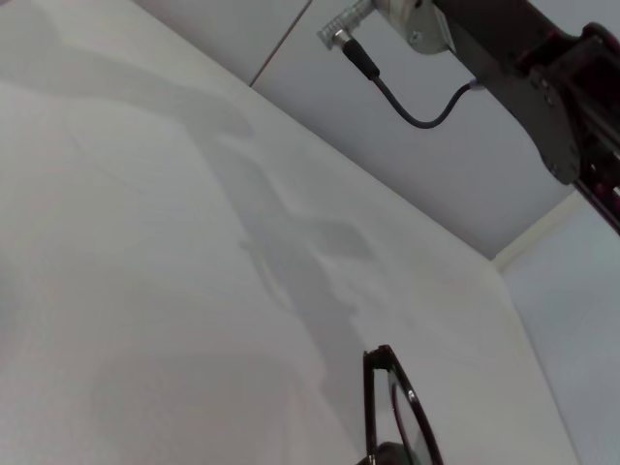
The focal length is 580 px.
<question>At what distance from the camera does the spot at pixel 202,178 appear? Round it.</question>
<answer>18 in</answer>
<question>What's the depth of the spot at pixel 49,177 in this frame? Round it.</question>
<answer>14 in</answer>
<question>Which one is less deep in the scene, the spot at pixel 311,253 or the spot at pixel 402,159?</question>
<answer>the spot at pixel 311,253</answer>
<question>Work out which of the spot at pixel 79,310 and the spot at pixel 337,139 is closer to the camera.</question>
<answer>the spot at pixel 79,310</answer>
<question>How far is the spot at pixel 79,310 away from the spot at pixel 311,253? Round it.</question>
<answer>8 in</answer>
